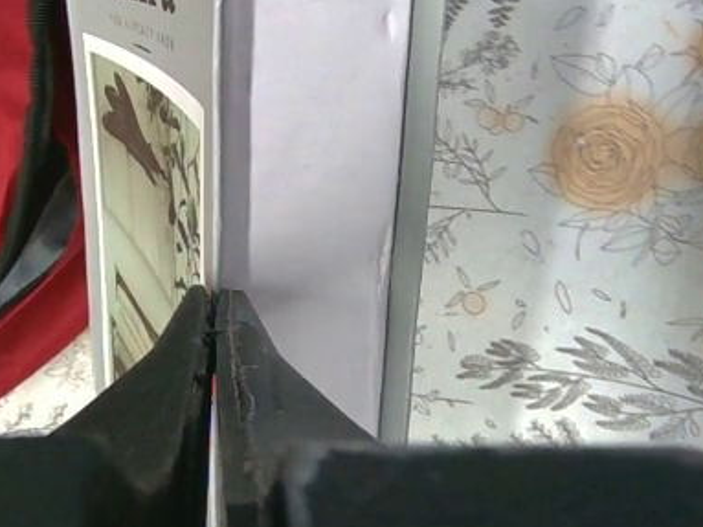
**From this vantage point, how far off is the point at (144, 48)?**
17.5 centimeters

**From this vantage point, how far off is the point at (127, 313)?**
23.3 centimeters

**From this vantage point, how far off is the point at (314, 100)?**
13.8 centimeters

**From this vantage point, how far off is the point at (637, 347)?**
31.8 centimeters

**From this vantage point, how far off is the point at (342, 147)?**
14.3 centimeters

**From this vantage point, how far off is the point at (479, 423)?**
33.9 centimeters

